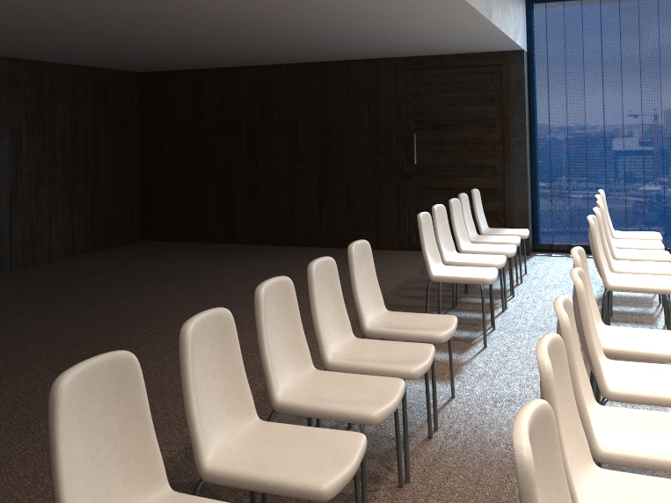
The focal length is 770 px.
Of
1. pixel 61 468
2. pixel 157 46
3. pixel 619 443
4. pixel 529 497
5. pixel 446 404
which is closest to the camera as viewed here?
pixel 529 497

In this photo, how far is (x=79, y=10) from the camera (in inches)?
214

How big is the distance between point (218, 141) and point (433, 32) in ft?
14.0

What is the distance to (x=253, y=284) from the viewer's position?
26.0 feet

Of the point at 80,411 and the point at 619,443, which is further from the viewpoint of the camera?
the point at 619,443

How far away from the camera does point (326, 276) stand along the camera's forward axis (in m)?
3.90

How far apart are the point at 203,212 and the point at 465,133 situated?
3.83 m

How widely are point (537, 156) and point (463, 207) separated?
2.29m

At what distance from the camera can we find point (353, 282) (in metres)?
4.21

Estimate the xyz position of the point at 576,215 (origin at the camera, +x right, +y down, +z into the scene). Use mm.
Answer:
(2864, -440, 9416)

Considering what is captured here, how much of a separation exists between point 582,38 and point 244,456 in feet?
25.7

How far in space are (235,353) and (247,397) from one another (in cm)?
16

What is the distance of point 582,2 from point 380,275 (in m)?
4.09

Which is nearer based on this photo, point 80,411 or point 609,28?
point 80,411

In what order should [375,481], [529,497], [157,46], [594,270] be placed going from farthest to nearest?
[594,270]
[157,46]
[375,481]
[529,497]

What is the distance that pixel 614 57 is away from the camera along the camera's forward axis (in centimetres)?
899

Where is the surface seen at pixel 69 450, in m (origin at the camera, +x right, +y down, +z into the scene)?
(-0.68, 0.51, 2.07)

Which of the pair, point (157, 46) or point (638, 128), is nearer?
point (157, 46)

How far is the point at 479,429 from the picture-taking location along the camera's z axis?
163 inches

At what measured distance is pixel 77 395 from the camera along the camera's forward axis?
2.12m

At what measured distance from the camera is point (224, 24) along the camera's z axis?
633 cm

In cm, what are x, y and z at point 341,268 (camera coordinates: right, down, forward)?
(6, 18, 876)

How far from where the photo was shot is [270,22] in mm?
6299
